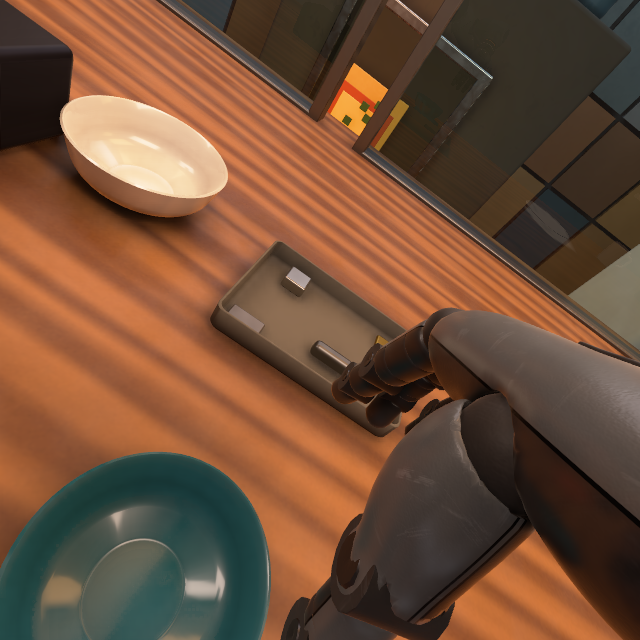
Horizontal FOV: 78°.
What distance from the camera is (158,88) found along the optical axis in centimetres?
64.3

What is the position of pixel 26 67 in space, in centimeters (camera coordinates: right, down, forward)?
(-26.6, -22.9, 36.0)

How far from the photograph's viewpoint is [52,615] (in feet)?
0.680

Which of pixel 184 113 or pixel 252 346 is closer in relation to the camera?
pixel 252 346

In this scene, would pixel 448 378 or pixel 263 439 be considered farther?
pixel 263 439

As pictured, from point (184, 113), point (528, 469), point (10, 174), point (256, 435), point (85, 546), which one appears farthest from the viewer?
point (184, 113)

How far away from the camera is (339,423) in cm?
40.4

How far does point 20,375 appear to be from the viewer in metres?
0.282

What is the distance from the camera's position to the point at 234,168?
2.000 ft

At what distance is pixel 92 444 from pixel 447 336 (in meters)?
0.269

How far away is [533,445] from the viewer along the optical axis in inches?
2.66

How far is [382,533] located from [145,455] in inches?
7.83

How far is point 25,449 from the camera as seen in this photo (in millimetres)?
257

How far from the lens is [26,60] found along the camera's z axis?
356 millimetres

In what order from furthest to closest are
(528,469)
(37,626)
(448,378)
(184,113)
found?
(184,113), (37,626), (448,378), (528,469)

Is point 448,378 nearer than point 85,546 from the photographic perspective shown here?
Yes

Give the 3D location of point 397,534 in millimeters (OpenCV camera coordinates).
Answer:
(17, 46, 85)

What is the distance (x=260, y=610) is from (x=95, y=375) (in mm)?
204

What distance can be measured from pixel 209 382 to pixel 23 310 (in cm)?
15.5

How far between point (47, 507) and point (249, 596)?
124mm

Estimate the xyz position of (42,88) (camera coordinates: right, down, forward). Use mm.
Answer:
(-272, -227, 388)

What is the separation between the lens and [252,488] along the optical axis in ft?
1.038

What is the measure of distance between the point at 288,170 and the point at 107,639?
656 mm
